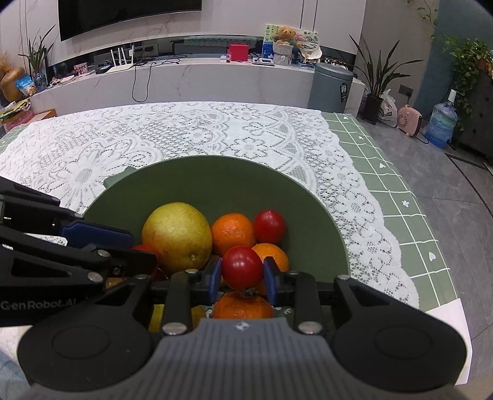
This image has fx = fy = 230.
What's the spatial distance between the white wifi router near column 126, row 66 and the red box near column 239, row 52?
It comes to 830 mm.
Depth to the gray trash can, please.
The camera is 1157 mm from the gray trash can.
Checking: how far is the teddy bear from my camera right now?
It's about 1276 mm away.
